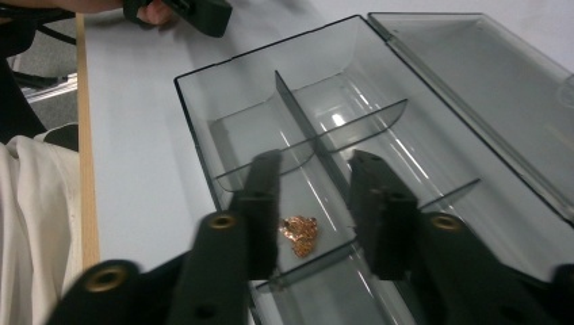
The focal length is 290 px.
[request] How far is the copper scrap at <301, 234> from where the picture was taken (centimetres)? Answer in JSON.
[reply] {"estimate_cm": 15.6}
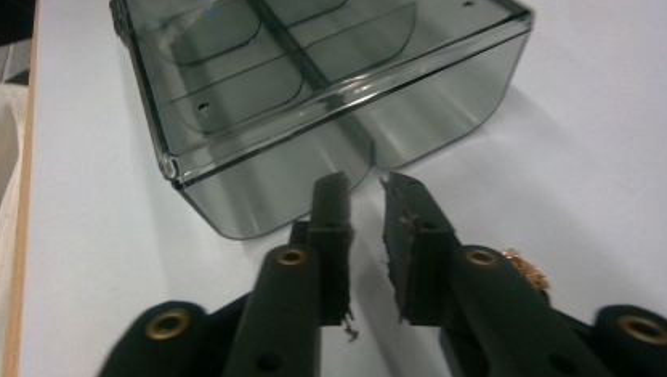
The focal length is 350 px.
[request] How far is the spot at pixel <214, 202> from where the picture was taken (centimetres)? Answer in JSON.
[reply] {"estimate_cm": 10.4}
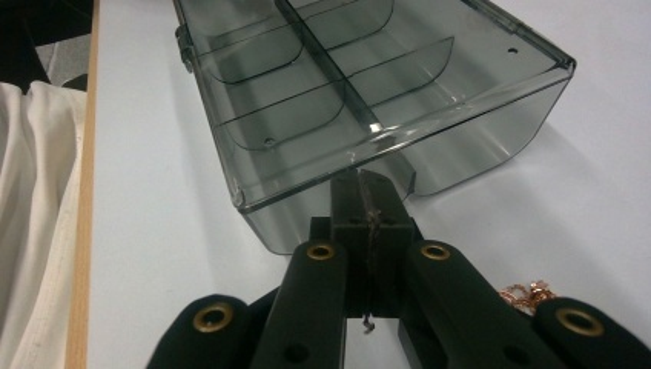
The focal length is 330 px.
[request] How far is the box at <361, 99> from where the picture was taken (centimetres)? Answer in JSON.
[reply] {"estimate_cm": 18.0}
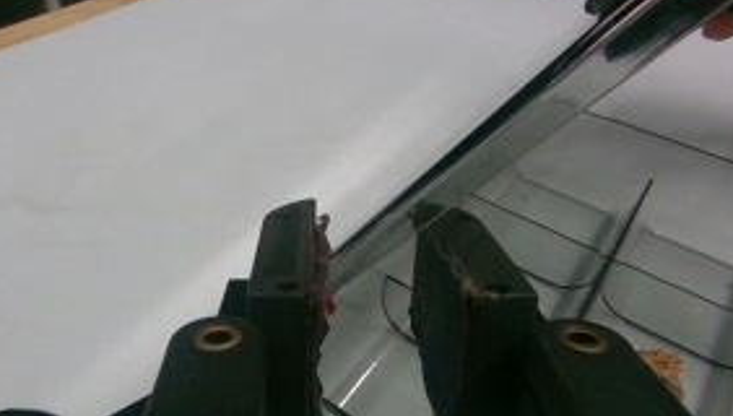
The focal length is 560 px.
[request] How far is the spot at pixel <11, 188> from where the picture was taken (centimetres)? Answer in JSON.
[reply] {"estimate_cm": 24.3}
